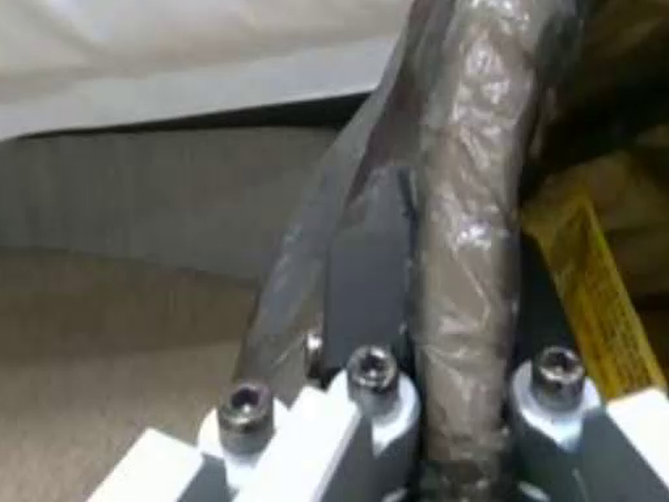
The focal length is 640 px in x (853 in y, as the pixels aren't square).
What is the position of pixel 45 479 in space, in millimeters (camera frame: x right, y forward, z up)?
(-250, 568, -148)

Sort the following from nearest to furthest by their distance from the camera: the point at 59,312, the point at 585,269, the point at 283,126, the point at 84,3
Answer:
1. the point at 585,269
2. the point at 84,3
3. the point at 283,126
4. the point at 59,312

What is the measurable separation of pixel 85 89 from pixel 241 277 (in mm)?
257

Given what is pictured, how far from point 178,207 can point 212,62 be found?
21.4 cm

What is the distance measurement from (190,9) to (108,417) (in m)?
0.327

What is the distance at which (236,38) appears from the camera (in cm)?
42.0

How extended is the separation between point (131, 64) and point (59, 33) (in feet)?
0.147

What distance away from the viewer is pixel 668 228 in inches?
9.55

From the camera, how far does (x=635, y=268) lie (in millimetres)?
255

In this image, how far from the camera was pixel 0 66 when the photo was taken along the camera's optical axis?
410mm

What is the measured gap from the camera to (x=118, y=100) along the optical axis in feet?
1.437

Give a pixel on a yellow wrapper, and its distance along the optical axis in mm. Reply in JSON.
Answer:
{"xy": [595, 298], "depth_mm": 242}

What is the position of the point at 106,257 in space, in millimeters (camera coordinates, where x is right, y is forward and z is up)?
(-244, 697, -5)

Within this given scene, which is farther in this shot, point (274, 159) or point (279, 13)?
point (274, 159)

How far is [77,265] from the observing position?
2.271 ft

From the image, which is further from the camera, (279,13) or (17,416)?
(17,416)

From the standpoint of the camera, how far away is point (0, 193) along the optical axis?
0.655m

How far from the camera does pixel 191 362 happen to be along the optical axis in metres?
0.642
